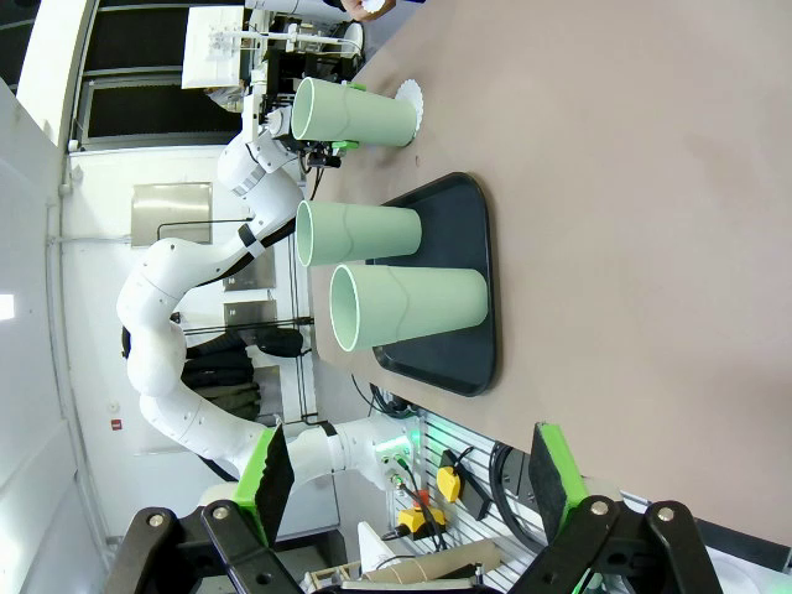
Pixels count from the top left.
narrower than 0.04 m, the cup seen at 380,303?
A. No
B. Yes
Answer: A
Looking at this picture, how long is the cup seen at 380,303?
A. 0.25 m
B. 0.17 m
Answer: B
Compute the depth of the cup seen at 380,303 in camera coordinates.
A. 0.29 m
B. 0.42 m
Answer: B
